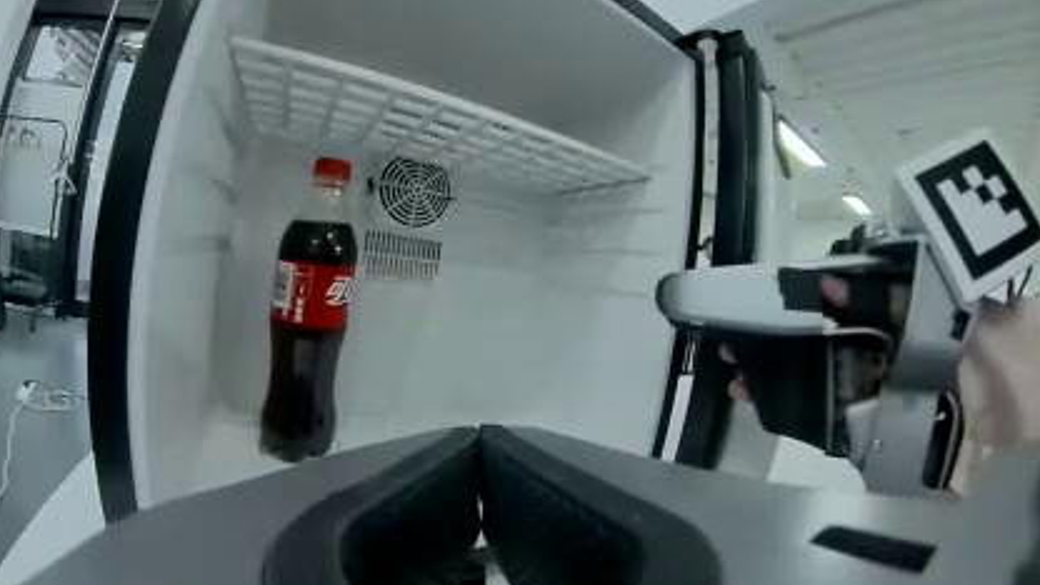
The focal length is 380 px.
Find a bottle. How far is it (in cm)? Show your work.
Position in the image: (313, 283)
Opposite edges: (270, 304), (345, 314)
Apparent size = √((345 − 270)² + (314 − 304)²) = 76 px
True size ≈ 5.7 cm
Depth = focal length × true size / apparent size = 380 × 5.7 / 76 = 28.5 cm
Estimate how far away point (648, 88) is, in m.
0.34
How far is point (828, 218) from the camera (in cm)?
377.1
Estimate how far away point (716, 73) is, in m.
0.31
